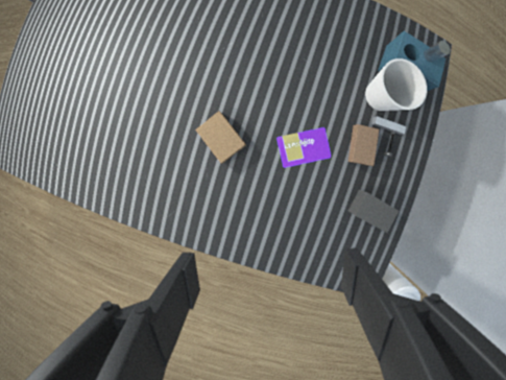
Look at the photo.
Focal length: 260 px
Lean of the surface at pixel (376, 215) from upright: 90°
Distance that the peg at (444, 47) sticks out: 0.047 m
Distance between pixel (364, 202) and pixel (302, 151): 0.137 m
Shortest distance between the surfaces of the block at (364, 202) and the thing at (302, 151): 0.080 m
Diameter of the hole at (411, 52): 0.031 m
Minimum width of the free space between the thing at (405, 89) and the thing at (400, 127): 0.014 m
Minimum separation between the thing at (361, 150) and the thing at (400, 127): 0.010 m
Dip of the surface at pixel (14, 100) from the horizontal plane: 0°
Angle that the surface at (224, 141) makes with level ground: 0°
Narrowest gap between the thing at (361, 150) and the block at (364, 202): 0.046 m
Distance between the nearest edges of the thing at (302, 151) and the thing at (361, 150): 0.033 m
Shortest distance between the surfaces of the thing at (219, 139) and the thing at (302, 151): 0.053 m
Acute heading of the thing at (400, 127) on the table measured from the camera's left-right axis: 12°
